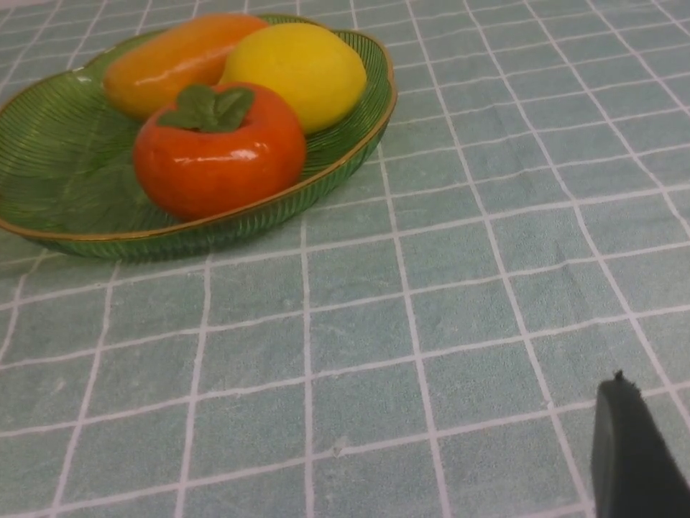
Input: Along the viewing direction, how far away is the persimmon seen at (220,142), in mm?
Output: About 316 millimeters
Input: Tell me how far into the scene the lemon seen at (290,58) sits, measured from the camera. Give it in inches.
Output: About 14.7 inches
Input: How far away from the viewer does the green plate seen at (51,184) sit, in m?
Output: About 0.398 meters
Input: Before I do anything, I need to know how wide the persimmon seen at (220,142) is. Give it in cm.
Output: About 8.4 centimeters
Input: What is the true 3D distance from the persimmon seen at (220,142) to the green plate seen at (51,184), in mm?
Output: About 154 millimeters
